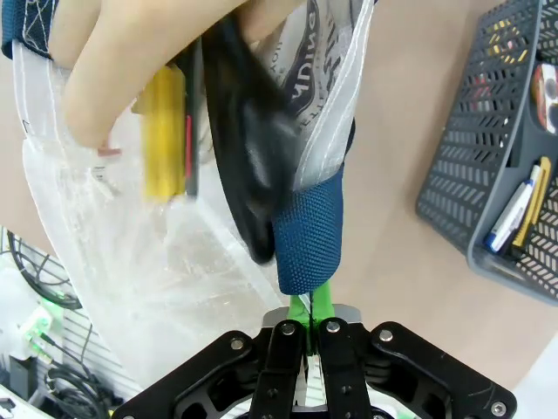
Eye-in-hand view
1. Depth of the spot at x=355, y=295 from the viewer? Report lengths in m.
0.343 m
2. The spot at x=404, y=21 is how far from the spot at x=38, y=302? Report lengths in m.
0.711 m
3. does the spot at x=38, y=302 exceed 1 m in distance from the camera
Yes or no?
no
